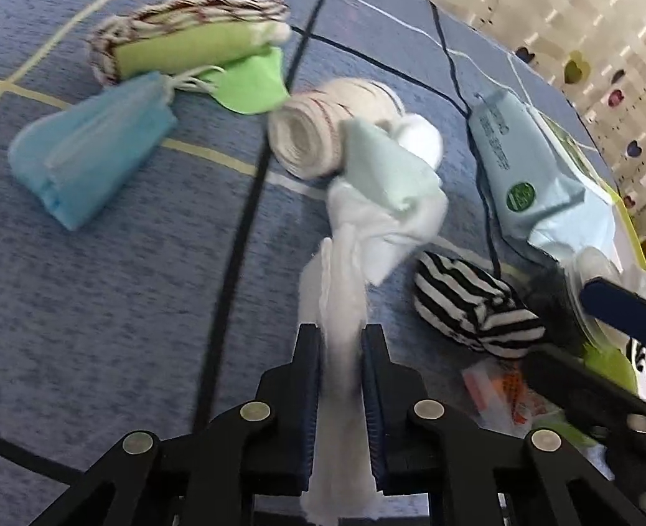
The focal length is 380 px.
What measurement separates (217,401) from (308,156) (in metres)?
0.120

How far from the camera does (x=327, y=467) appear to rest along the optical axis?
10.4 centimetres

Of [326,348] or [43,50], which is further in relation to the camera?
[43,50]

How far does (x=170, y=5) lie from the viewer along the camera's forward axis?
0.152 m

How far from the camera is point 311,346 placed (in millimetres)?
110

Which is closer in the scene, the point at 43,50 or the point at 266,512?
the point at 266,512

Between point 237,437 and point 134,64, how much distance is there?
6.54 inches

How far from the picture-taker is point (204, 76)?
0.607 feet

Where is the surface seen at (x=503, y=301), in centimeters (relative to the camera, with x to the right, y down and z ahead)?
(8.6, 1.9, 16.7)

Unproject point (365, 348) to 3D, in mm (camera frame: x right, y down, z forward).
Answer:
(12, 25, 110)

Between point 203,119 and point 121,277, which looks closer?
point 121,277

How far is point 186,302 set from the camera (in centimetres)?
14.7

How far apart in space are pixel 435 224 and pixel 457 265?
3.6 cm

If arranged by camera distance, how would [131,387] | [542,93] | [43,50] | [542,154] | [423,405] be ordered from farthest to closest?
1. [542,93]
2. [542,154]
3. [43,50]
4. [131,387]
5. [423,405]

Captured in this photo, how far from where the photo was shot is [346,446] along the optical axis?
10.7 cm

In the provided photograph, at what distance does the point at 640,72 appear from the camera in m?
0.553

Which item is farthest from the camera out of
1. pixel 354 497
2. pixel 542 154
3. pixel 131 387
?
pixel 542 154

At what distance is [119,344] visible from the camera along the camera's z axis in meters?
0.128

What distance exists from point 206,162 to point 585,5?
0.733m

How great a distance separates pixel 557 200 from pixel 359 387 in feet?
0.656

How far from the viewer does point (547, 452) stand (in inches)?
2.41

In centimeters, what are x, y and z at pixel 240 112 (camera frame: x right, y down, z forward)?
(-4.8, -8.5, 20.3)

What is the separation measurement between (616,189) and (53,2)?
2.290 ft
